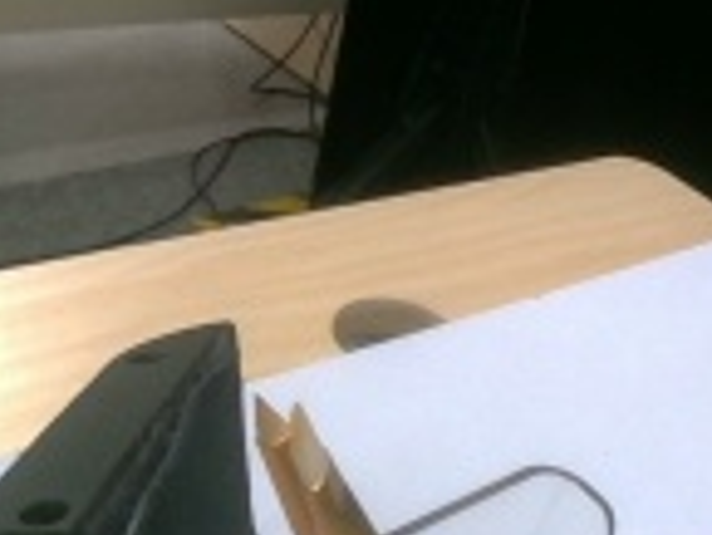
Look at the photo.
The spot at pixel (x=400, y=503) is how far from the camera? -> approximately 1.0ft
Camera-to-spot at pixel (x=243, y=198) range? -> approximately 6.2ft
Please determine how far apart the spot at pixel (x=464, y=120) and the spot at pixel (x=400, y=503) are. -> approximately 4.2ft
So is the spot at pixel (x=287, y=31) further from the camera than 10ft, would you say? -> no
